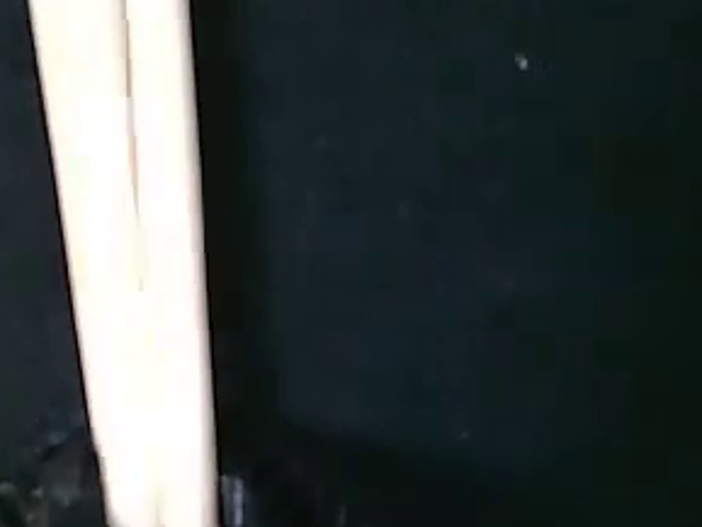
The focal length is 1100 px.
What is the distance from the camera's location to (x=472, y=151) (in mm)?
113

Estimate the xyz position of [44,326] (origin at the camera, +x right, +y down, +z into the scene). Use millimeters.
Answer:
(-34, 7, 121)

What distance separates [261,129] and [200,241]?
0.013 meters

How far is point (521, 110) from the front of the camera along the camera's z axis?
112 mm

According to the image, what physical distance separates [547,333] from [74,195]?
5.2 cm

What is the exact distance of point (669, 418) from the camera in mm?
125

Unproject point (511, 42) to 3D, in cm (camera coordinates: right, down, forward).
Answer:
(1.5, -2.1, 11.0)

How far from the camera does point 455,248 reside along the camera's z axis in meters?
0.116

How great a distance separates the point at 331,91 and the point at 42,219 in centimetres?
3.4

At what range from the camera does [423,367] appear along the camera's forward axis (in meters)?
0.120

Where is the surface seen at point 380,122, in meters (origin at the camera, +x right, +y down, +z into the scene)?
(0.003, -0.014, 0.112)

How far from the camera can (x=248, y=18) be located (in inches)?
4.28

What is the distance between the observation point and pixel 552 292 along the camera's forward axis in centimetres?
11.8

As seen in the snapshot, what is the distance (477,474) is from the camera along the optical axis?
0.125 metres

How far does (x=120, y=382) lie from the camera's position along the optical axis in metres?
0.115

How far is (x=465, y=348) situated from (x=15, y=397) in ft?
0.166
